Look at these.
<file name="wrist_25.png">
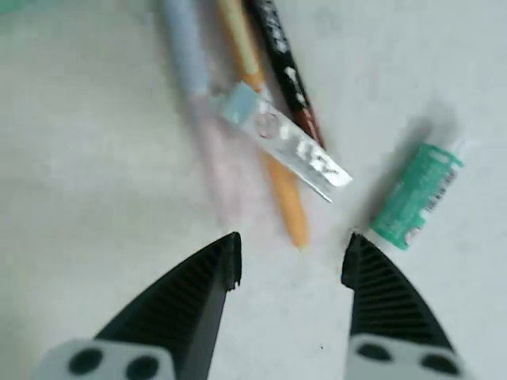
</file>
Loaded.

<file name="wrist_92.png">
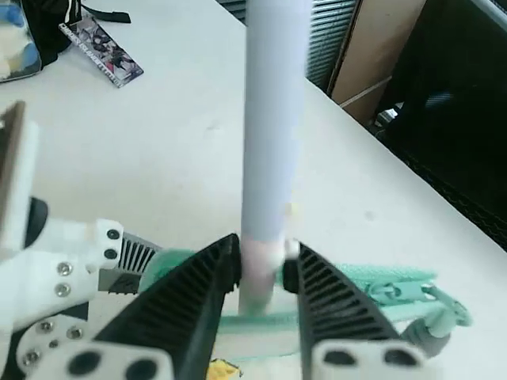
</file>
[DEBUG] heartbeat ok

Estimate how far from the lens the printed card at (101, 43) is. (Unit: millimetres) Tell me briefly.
Looking through the camera, the printed card at (101, 43) is about 491 millimetres away.
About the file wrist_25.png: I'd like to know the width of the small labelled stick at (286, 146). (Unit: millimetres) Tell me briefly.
The estimated width of the small labelled stick at (286, 146) is 16 millimetres.
